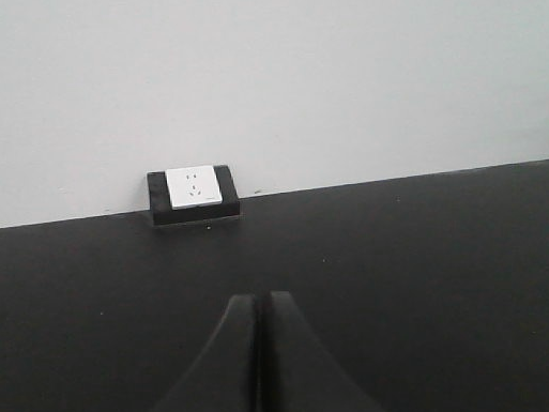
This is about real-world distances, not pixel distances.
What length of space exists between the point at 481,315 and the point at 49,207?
0.69m

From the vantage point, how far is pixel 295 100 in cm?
95.4

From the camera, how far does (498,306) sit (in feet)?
1.94

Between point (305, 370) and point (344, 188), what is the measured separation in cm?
94.1

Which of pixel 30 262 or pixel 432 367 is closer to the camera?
pixel 432 367

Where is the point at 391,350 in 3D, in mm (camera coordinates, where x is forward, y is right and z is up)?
(518, 113, -140)

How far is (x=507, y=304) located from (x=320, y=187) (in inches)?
19.11

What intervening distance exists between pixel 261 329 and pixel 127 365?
1.455 feet

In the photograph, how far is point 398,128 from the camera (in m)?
1.04

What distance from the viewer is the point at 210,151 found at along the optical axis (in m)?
0.94

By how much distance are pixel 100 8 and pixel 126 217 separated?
341 millimetres

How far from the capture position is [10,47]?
78.9 cm

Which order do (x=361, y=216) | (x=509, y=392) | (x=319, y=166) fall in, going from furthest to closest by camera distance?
(x=319, y=166)
(x=361, y=216)
(x=509, y=392)

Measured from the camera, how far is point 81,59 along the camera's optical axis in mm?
824

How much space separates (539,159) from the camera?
1165 mm

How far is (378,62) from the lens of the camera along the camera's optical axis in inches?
38.35

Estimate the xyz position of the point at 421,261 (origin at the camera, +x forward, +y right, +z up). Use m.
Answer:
(0.702, 0.194, -0.074)

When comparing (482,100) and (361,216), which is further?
(482,100)

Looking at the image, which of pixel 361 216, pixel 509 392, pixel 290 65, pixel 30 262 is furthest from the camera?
pixel 290 65

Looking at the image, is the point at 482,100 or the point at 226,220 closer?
the point at 226,220

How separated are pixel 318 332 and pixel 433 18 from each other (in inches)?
26.95

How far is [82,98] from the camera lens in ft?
2.77

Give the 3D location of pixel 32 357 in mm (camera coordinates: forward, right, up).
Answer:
(518, -239, -150)
